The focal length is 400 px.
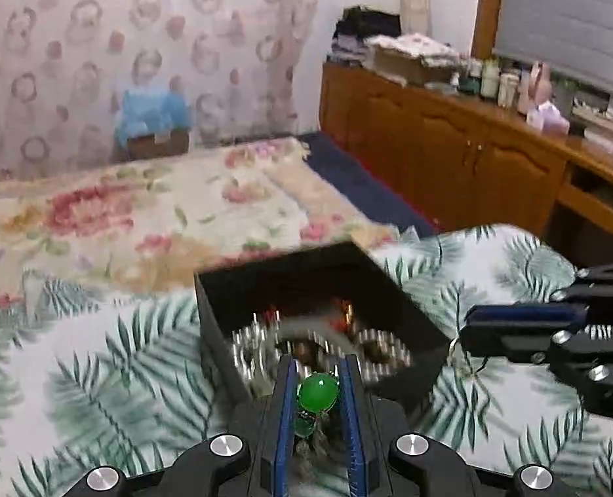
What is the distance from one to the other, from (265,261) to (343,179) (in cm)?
101.8

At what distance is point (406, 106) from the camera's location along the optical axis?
1714 mm

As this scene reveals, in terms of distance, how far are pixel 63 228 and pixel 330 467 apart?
980 mm

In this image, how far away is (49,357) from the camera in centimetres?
25.5

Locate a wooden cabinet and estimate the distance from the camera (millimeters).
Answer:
[484,148], 1401 millimeters

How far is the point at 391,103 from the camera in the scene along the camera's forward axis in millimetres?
1798

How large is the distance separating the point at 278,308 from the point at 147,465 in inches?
6.08

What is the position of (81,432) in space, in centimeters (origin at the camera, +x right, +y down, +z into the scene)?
(-14.6, 11.6, 21.1)

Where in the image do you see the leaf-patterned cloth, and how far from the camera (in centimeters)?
[90, 399], 23.3 centimeters

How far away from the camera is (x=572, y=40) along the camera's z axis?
1317mm

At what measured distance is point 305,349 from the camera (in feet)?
0.87

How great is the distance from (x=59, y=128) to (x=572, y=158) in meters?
2.16

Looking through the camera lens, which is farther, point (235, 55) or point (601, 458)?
point (235, 55)

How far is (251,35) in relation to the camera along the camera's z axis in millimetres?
1873

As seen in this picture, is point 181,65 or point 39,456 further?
point 181,65

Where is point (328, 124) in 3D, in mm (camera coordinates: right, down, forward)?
(124, -728, 2294)

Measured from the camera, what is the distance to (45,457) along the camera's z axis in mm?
190

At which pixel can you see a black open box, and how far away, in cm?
[214, 333], 23.6 cm

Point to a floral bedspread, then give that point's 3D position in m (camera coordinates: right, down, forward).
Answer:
(122, 202), at (-0.522, -0.136, 1.058)

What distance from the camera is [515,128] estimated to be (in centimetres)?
126.5

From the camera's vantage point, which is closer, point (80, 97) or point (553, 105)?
point (553, 105)
